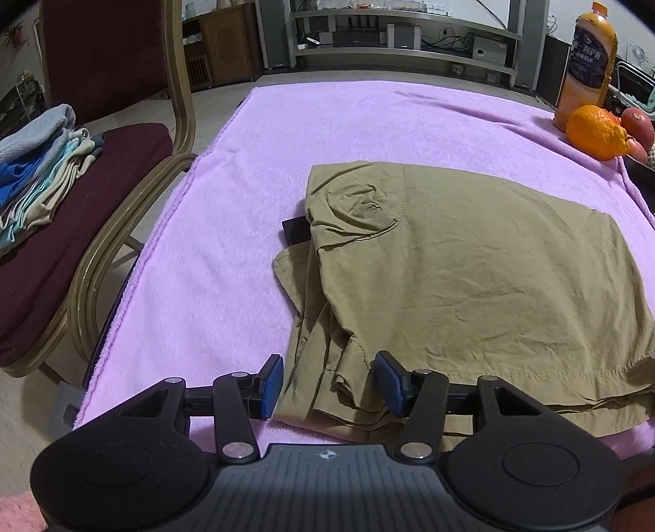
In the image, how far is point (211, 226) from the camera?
0.239 metres

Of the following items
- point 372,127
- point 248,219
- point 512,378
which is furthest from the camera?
point 372,127

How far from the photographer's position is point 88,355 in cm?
20.2

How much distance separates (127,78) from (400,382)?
0.522 m

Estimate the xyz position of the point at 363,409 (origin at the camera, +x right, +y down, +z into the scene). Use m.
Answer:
(0.015, 0.054, 0.128)

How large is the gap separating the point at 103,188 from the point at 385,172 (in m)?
0.276

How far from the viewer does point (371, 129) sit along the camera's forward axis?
1.087 ft

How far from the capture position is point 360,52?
1.593m

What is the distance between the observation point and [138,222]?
0.870 ft

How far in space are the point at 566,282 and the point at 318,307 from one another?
16.0 centimetres

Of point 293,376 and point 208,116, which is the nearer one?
point 293,376

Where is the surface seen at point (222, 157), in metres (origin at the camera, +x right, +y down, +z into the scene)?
(-0.121, -0.149, 0.308)

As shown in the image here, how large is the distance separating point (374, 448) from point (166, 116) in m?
2.171

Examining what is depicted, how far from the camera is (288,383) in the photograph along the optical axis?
0.148m

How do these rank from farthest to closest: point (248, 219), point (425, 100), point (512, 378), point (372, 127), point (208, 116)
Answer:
point (208, 116)
point (425, 100)
point (372, 127)
point (248, 219)
point (512, 378)

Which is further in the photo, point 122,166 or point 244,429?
point 122,166

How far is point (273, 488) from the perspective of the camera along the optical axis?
49 mm

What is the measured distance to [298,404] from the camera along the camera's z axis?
0.136 m

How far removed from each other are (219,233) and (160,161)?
0.182 metres

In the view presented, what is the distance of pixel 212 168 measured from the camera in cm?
29.8

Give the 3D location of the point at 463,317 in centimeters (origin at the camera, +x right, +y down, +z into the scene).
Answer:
(6.7, 1.5, 14.2)

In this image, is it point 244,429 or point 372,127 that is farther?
point 372,127

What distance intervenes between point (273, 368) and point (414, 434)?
0.230ft
